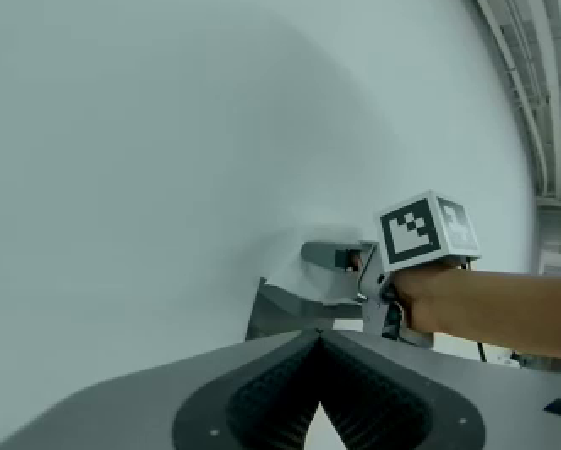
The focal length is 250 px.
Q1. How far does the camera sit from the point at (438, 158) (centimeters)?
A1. about 60.2 cm

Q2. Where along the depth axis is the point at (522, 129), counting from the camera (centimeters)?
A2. about 141.2 cm

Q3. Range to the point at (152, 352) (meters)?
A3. about 0.289 m

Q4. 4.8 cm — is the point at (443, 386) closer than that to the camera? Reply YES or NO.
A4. NO

